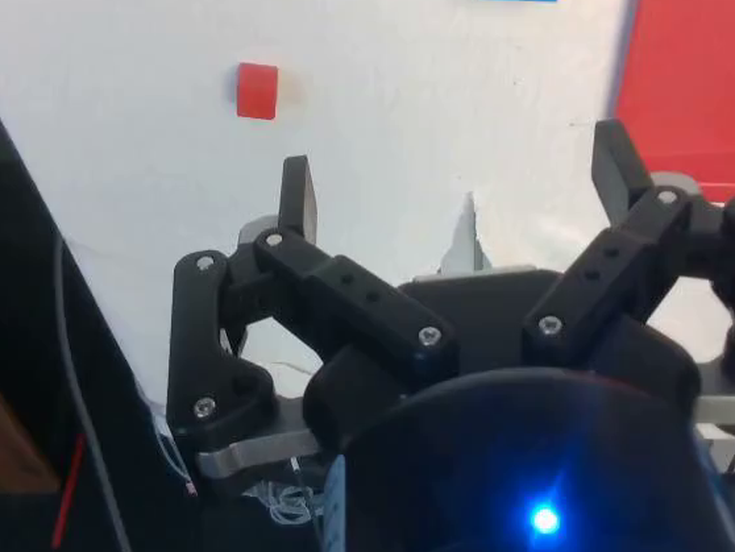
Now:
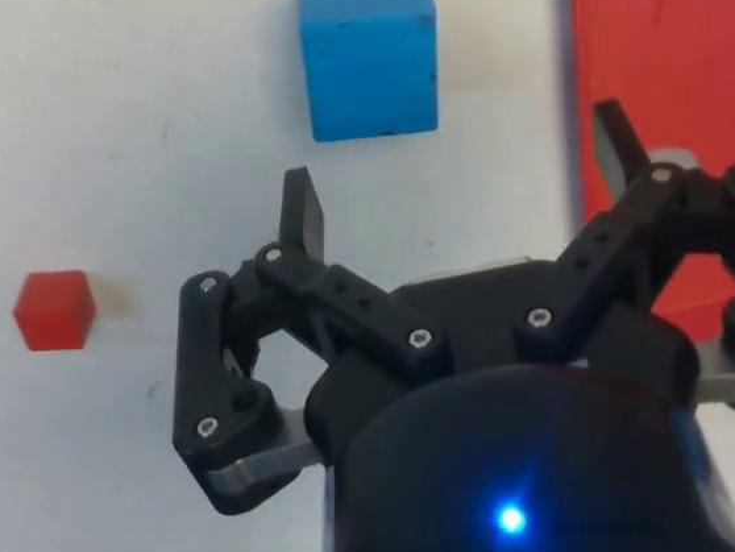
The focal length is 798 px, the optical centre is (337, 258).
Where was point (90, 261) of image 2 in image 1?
[286, 58]
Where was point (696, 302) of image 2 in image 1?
[677, 151]
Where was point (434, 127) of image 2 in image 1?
[555, 0]
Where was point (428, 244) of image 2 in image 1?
[514, 83]
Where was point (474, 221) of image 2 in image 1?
[549, 71]
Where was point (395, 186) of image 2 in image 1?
[505, 38]
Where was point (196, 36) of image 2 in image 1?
out of view
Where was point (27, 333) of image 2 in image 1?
[241, 102]
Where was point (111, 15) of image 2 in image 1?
out of view
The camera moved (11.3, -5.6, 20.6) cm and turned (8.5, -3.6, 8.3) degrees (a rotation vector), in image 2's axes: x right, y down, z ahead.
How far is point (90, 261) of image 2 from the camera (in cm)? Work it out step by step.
In image 1: (286, 58)
Lens distortion: small
Corrected for the turn = (286, 58) rotated by (-8.5, 3.6, -8.3) degrees = (318, 186)
Disparity in x = 318 − 90 = 228 px
Pixels from centre = 318 − 337 = -19 px
Depth = (focal length × move right − pixels from centre × move ahead) / disparity = (798 × 11.3 − (-19) × 20.6) / 228 = (9017.4 − (-391.4)) / 228 = 9408.8 / 228 = 41.3 cm
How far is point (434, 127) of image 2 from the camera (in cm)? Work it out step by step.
In image 1: (555, 0)
Lens distortion: small
Corrected for the turn = (555, 0) rotated by (-8.5, 3.6, -8.3) degrees = (570, 91)
Disparity in x = 570 − 434 = 136 px
Pixels from centre = 570 − 337 = 233 px
Depth = (focal length × move right − pixels from centre × move ahead) / disparity = (798 × 11.3 − 233 × 20.6) / 136 = (9017.4 − 4799.8) / 136 = 4217.6 / 136 = 31.0 cm
